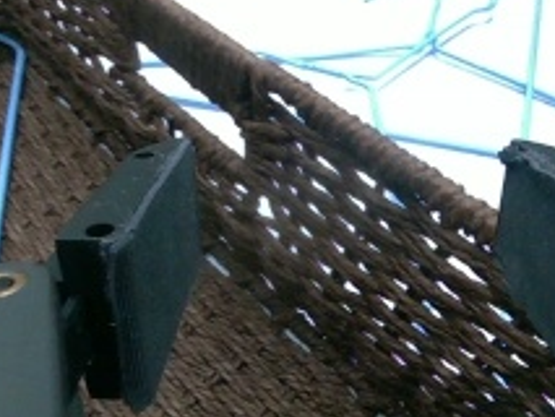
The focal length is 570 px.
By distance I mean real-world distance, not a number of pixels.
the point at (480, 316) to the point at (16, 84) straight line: 29.3 cm.
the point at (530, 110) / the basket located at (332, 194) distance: 23.8 cm.
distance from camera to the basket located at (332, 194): 18.8 cm.
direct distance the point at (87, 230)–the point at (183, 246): 2.6 cm.
